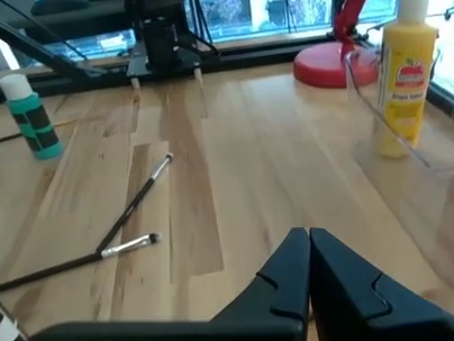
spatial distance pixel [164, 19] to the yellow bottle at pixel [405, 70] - 42.9 centimeters
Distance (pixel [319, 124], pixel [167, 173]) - 20.3 centimeters
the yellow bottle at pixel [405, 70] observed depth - 32.7 centimeters
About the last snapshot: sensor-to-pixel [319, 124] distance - 47.0 centimeters
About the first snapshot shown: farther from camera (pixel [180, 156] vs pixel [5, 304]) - pixel [180, 156]
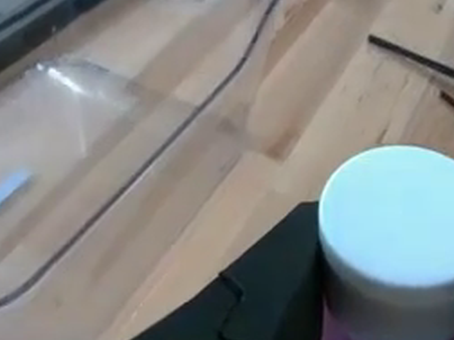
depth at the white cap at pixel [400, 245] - 7.9 centimeters
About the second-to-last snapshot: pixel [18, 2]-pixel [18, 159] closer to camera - pixel [18, 159]
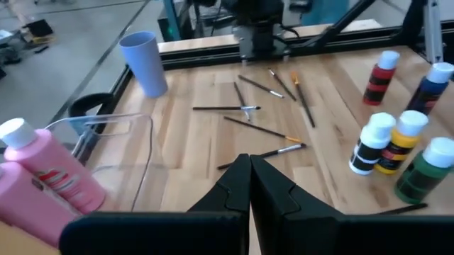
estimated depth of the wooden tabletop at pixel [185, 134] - 44.2 centimeters
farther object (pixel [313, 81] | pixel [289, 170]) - pixel [313, 81]
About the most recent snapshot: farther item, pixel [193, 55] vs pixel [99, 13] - pixel [99, 13]
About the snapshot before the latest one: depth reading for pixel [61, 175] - 33.3 centimeters
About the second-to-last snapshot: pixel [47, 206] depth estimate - 31.9 centimeters
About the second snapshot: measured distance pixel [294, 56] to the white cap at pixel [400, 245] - 35.2 centimeters
